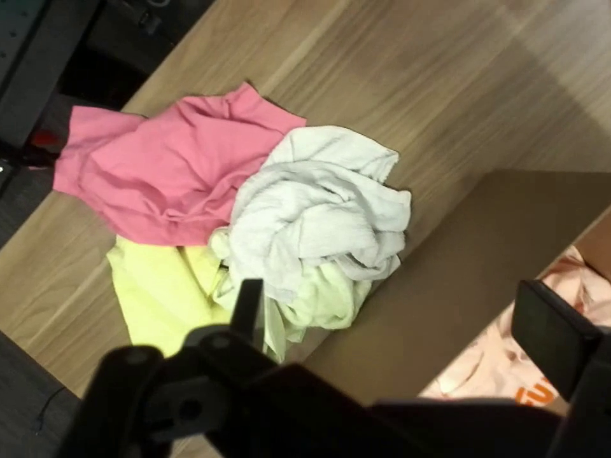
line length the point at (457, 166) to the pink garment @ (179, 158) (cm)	33.8
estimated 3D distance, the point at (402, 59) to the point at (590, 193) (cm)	28.2
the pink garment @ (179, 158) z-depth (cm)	55.2
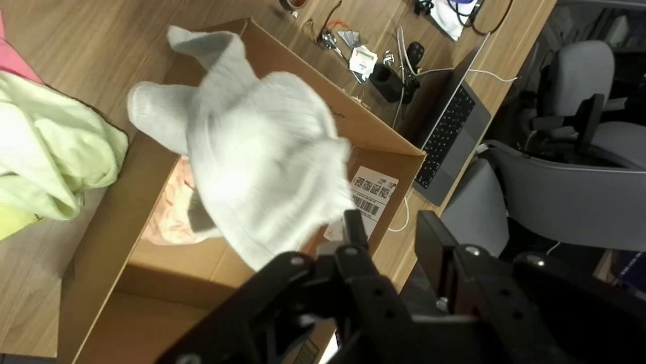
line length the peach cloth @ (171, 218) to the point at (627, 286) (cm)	241.4
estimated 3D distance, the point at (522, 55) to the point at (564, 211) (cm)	72.2
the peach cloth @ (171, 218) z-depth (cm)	64.1
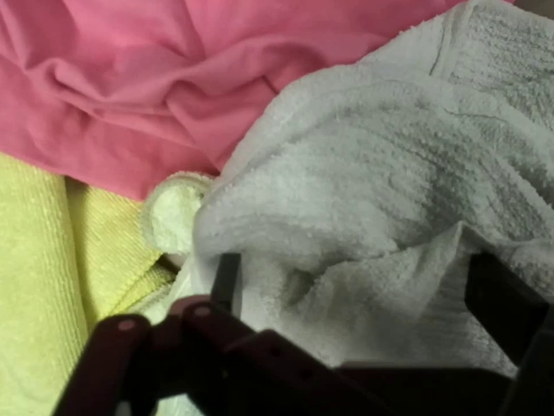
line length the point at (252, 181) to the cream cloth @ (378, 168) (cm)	4.5
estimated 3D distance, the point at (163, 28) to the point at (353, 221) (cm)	11.1
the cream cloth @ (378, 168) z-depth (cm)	14.9
